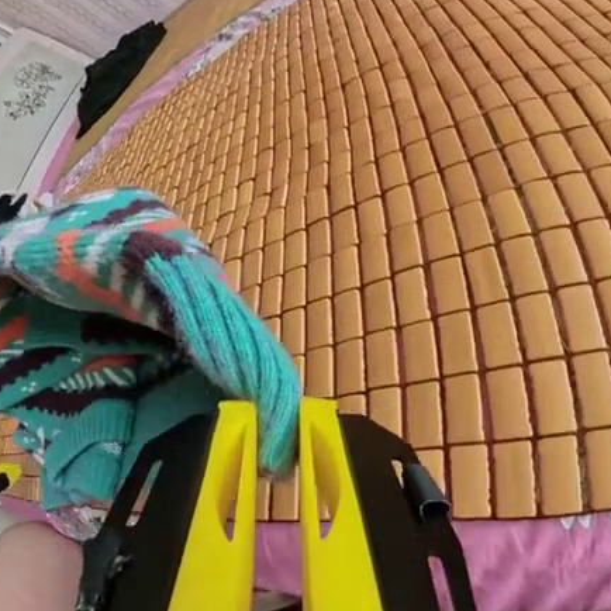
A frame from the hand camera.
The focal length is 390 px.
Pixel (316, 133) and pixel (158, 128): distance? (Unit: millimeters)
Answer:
approx. 527 millimeters
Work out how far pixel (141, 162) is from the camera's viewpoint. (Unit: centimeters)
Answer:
approx. 78.9 centimeters
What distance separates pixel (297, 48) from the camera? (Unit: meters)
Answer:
approx. 0.598 meters
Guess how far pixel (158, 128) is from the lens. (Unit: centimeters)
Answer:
approx. 82.1 centimeters
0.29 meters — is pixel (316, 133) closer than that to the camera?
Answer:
no
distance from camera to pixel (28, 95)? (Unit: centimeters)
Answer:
approx. 146.2 centimeters
